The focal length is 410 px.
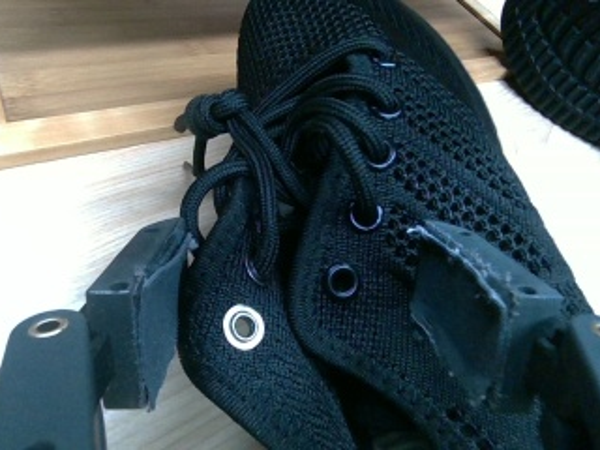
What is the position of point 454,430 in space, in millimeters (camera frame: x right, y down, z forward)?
(34, 45, 92)

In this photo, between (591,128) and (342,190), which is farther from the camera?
(591,128)

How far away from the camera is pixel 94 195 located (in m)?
0.191

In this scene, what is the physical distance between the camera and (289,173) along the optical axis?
0.112 meters

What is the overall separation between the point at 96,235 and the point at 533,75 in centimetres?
35.8

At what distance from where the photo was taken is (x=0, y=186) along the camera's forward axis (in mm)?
179

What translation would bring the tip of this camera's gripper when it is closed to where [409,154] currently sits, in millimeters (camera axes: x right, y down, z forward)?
(31, -27, 2)

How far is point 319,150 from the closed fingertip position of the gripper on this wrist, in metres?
0.029

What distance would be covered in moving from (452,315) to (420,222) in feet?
0.092

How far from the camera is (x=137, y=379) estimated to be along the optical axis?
7.1 centimetres

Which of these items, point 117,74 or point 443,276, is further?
point 117,74

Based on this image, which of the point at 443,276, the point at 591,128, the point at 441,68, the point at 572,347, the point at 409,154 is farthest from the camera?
the point at 591,128

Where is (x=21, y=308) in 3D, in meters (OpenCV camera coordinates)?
(-0.112, 0.034, 0.154)

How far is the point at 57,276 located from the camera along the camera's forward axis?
0.166m

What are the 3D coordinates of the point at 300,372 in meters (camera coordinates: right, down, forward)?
(0.000, 0.034, 0.094)

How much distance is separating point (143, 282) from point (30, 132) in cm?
16.4

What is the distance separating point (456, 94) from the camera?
0.440 ft

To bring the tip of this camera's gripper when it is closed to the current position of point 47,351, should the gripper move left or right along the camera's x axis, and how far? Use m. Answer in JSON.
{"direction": "left", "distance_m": 0.037}

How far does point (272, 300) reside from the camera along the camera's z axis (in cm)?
9.9

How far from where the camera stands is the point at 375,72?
12.5 centimetres

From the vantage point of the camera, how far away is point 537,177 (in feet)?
1.008

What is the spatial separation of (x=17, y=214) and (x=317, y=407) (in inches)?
6.38

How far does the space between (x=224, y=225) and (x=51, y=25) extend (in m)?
0.228

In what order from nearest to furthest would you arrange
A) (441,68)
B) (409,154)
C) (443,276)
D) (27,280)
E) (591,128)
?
(443,276)
(409,154)
(441,68)
(27,280)
(591,128)

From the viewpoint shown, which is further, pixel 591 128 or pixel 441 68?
pixel 591 128

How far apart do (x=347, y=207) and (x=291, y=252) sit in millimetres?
19

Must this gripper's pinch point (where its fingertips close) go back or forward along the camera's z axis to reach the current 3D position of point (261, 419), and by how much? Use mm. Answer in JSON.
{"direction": "back", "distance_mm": 24}
